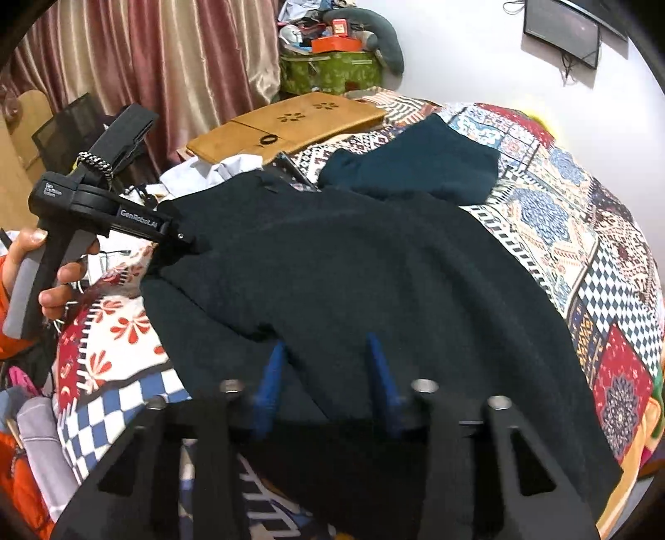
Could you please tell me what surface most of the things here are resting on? A bed with a patchwork-patterned cover
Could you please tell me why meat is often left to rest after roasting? Resting helps the meat hold on to its juices when it is carved.
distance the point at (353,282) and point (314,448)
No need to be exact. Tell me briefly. approx 9 centimeters
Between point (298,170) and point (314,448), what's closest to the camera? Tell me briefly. That would be point (314,448).
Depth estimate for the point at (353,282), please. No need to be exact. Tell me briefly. 15 centimeters or so.
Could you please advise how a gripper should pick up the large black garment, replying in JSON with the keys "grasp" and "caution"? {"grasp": "pinch a fold or edge of the fabric and lift slowly", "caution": "avoid catching the patterned cover underneath"}
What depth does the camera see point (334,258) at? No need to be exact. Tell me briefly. Point (334,258) sits about 16 centimeters away.
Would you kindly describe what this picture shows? A dark garment is spread over a colourfully patterned bed, with a hand holding a black gripper device at the left, another gripper's jaws in the foreground, and a striped curtain behind.
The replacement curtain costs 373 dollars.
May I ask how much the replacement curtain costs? 373 dollars
